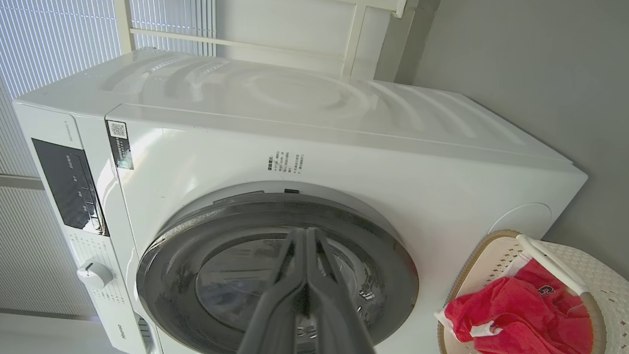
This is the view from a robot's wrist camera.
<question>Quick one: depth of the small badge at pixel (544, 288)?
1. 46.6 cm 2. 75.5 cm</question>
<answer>1.</answer>
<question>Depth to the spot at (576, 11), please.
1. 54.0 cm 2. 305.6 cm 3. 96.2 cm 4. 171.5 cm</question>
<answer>1.</answer>
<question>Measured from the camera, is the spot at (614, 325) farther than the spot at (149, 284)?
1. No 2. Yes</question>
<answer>1.</answer>
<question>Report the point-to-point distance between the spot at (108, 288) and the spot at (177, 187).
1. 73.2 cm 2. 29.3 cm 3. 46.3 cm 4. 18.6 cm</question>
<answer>2.</answer>
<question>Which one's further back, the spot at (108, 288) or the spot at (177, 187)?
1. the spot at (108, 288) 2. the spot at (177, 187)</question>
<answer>1.</answer>
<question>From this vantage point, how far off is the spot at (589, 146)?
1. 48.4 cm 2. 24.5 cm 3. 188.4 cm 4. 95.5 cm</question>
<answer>1.</answer>
